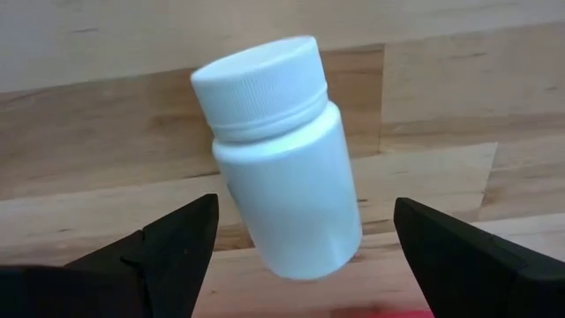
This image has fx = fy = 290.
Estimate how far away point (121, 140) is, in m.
0.110
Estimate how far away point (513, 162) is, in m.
0.123
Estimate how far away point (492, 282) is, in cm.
6.4
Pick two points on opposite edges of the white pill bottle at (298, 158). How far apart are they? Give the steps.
Physical size ≈ 3.7 cm
Edges: (225, 181), (346, 143)
Apparent size = √((346 - 225)² + (181 - 143)²) = 127 px
